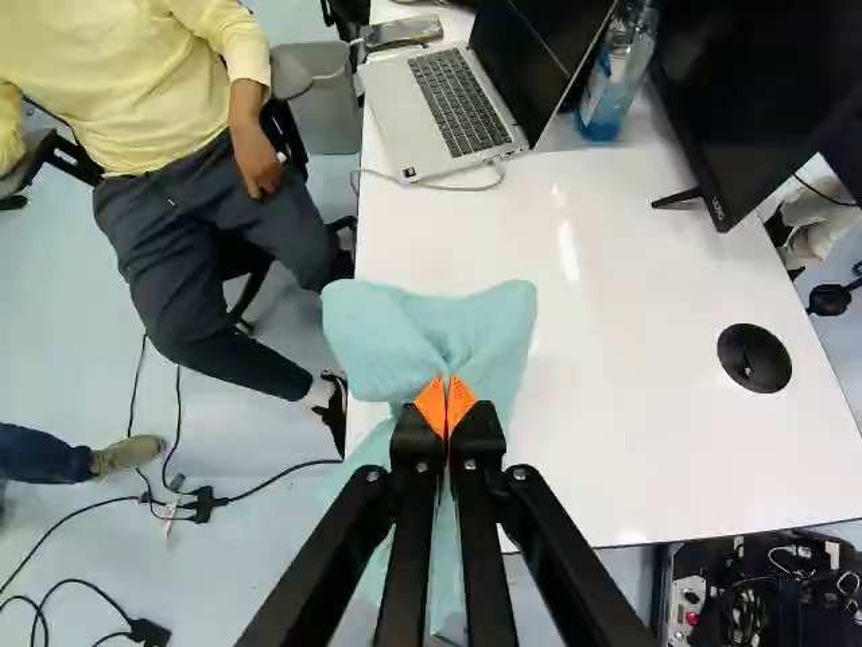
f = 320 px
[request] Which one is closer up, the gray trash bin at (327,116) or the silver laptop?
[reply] The silver laptop
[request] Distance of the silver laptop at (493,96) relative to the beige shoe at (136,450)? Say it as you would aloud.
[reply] One hundred forty-nine centimetres
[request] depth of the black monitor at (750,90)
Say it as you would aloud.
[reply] Thirty-five centimetres
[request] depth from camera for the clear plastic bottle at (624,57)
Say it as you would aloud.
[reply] Forty-three centimetres
